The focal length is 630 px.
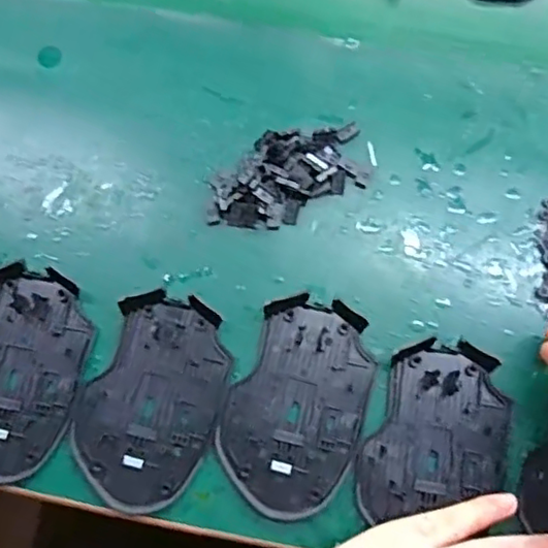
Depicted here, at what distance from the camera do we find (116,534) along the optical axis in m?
0.51

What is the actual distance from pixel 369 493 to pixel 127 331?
15.8 cm

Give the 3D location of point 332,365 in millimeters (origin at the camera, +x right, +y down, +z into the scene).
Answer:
(32, 51, 348)

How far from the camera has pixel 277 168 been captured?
1.202 feet

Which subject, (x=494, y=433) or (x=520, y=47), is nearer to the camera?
(x=494, y=433)

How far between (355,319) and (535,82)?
0.606 ft

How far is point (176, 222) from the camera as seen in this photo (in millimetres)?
368

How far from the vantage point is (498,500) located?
32.0 cm

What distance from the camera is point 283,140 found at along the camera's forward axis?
14.59 inches

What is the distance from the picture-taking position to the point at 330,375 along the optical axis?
0.35 metres

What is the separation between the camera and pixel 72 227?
1.190ft

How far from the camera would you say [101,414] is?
1.103 ft

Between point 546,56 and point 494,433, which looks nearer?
point 494,433

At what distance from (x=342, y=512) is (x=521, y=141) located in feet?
0.78

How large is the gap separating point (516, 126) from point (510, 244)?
0.07 metres

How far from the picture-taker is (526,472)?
1.107ft

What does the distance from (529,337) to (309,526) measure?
15.9 cm

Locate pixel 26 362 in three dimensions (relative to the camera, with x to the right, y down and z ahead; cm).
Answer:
(-14.0, 5.0, 34.1)

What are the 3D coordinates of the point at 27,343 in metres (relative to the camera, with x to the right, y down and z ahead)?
(-0.140, 0.039, 0.344)

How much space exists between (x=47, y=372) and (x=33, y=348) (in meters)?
0.02

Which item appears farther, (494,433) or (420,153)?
(420,153)
